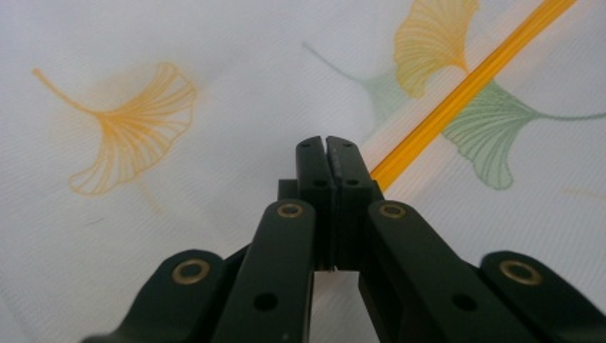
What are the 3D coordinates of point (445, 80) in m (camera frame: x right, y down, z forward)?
(0.058, -0.037, 0.126)

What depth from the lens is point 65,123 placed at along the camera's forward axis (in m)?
0.113

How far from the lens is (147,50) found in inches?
4.87

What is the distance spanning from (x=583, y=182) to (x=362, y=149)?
0.284ft

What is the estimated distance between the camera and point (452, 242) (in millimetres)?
108

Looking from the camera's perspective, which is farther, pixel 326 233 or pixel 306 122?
pixel 306 122

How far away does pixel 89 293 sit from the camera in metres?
0.097

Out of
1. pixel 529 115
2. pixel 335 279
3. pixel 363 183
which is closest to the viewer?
pixel 363 183

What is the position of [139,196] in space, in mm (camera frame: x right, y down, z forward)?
(-57, 9, 107)

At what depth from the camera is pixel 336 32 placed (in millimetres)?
130

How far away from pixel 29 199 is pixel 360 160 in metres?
0.111

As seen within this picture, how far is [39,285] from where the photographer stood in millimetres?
97

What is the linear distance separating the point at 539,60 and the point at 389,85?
0.068 metres

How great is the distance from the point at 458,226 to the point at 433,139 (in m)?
0.033

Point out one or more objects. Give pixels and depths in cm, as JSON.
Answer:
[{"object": "zipper", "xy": [458, 92], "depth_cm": 12.5}]

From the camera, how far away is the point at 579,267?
109mm

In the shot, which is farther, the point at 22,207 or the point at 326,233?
the point at 22,207

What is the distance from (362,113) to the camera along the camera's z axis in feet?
0.394
